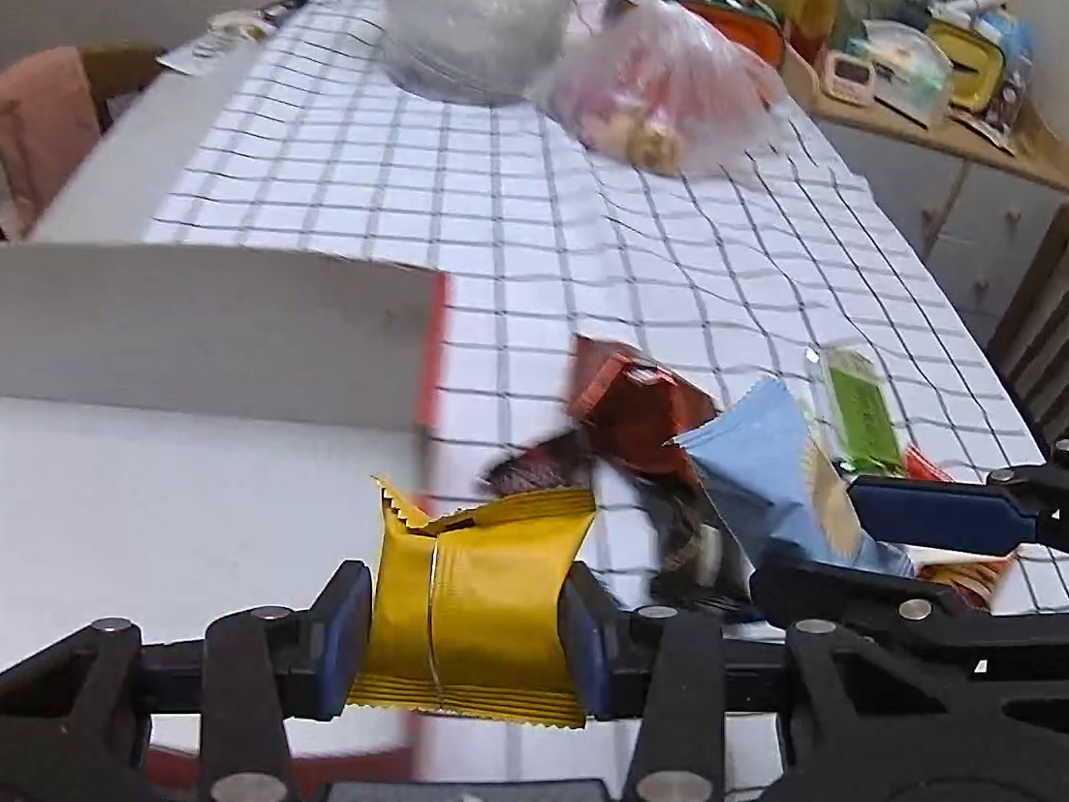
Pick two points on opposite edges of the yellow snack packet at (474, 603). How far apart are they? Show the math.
True size: about 4.6 cm
Edge pixels: (466, 715), (483, 504)
Size in pixels = sqrt((483 - 466)^2 + (715 - 504)^2) = 212 px
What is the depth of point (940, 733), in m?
0.058
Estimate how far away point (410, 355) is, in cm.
35.5
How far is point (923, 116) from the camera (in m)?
0.831
